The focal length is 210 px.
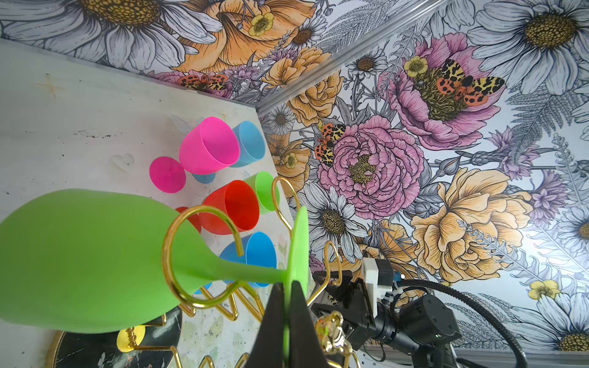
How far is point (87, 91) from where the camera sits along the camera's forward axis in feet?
1.17

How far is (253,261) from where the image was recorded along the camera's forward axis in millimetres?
394

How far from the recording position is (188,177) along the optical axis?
473 mm

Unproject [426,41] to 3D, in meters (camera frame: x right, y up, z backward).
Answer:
(0.424, 0.383, -0.627)

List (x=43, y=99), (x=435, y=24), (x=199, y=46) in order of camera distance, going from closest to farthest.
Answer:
(x=43, y=99), (x=199, y=46), (x=435, y=24)

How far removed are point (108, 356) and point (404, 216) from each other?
31.09 inches

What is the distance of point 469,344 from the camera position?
2.260 ft

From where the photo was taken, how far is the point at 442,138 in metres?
0.64

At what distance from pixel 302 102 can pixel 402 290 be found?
0.67 metres

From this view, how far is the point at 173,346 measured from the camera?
1.083 ft

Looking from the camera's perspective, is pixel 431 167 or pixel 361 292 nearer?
pixel 361 292

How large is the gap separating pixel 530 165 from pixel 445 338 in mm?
557

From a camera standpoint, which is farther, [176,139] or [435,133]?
[435,133]

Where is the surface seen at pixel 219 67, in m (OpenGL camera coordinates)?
(-0.179, 0.271, -0.549)

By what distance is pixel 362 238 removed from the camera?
79.4 centimetres

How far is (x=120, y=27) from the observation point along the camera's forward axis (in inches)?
13.83

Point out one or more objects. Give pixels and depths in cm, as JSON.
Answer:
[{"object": "stem", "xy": [248, 270], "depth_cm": 9.8}]

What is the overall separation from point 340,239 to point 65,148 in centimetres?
80.3
